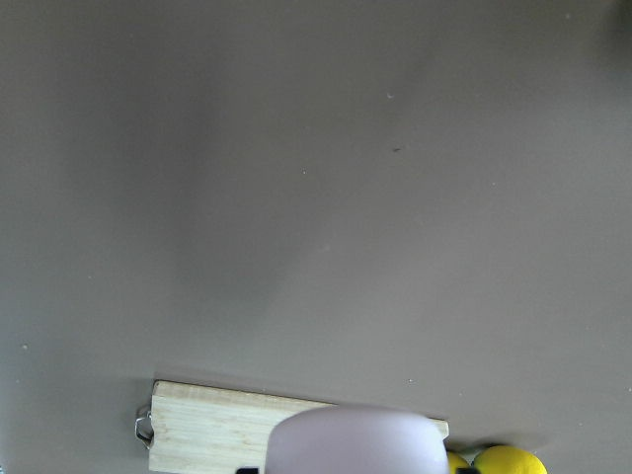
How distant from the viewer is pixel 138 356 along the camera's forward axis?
1.444 feet

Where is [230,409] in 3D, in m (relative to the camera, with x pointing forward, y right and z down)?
(0.486, -0.092, 0.185)

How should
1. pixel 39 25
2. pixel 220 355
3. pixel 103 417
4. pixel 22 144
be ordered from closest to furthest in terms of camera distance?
1. pixel 39 25
2. pixel 22 144
3. pixel 220 355
4. pixel 103 417

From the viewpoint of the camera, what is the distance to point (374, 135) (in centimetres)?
25.7

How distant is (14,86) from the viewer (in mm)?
238

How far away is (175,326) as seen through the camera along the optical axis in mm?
401

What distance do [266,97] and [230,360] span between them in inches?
11.27

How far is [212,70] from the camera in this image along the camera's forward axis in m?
0.230

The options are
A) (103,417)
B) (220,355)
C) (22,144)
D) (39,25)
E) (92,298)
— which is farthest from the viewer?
(103,417)

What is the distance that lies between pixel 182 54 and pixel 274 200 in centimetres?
10.3

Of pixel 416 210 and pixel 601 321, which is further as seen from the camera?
pixel 601 321

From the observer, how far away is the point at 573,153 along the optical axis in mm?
263

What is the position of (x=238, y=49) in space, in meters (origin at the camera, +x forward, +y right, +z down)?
(0.223, -0.038, -0.091)

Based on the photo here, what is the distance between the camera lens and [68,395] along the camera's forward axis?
19.78 inches

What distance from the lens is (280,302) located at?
0.373 m

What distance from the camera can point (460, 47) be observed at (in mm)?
220

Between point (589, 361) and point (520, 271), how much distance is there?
0.560ft

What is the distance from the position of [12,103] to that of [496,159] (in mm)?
271

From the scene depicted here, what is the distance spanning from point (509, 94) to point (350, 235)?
131 mm

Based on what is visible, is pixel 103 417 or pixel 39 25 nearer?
pixel 39 25

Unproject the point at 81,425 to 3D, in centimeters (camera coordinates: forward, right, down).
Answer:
(56.1, -29.0, 23.4)

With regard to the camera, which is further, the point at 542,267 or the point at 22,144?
the point at 542,267

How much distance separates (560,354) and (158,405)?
40.3 centimetres
